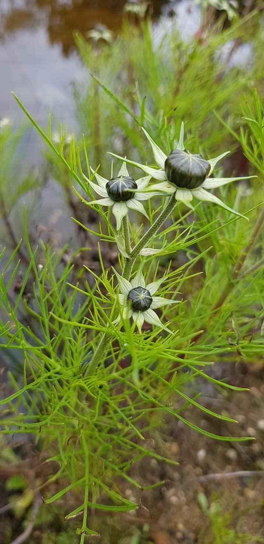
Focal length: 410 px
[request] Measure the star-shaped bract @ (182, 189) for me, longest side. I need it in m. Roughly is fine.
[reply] 0.03
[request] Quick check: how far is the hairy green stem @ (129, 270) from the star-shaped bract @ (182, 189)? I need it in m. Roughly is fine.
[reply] 0.03
